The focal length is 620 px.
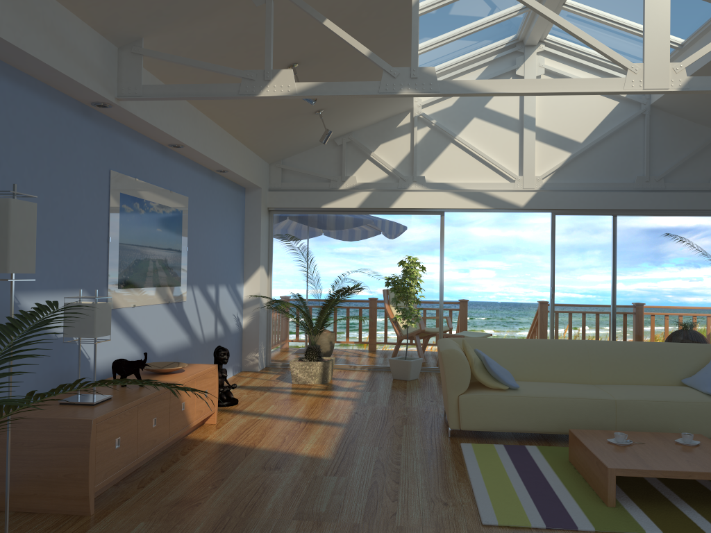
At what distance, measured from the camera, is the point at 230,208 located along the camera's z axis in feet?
22.4

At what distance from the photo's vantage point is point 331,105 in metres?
6.39

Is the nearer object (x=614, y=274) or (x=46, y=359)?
(x=46, y=359)

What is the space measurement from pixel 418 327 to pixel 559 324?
1693 mm

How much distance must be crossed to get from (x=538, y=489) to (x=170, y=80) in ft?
12.0

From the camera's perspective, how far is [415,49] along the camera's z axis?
11.9 feet

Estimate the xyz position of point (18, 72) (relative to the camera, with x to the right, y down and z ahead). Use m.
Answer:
(-1.74, -1.00, 3.18)

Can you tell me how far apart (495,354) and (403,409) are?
37.9 inches

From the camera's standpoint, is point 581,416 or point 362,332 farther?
point 362,332

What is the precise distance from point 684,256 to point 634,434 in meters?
4.24

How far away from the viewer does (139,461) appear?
3444 mm

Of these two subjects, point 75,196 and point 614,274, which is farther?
point 614,274

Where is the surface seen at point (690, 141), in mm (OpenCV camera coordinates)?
(3978, -1480, 7310)

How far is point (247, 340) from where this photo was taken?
7.38m

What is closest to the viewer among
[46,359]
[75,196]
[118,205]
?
[46,359]

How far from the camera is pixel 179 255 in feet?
17.6

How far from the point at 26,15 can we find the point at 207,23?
122 centimetres

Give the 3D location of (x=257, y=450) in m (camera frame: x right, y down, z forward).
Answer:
(-0.64, 1.21, 4.07)

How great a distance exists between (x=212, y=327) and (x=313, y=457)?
269 cm

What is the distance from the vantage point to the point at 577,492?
3.32m

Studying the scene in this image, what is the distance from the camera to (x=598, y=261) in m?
7.36

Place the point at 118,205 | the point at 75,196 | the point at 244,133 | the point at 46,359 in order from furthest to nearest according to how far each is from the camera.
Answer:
the point at 244,133 → the point at 118,205 → the point at 75,196 → the point at 46,359

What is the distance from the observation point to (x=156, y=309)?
491 cm
